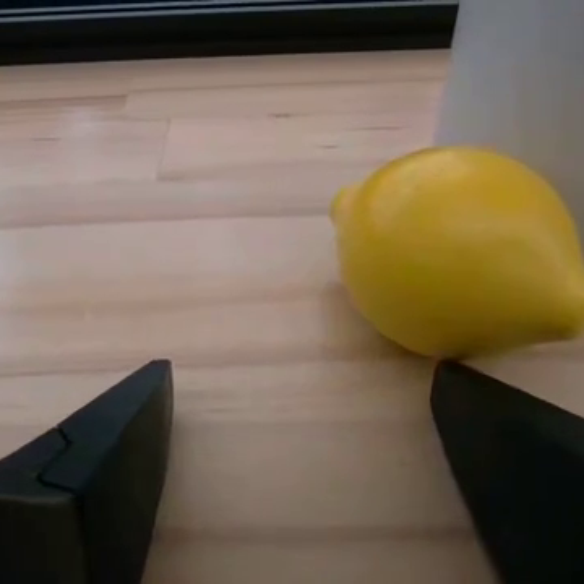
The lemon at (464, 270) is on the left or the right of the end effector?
Right.
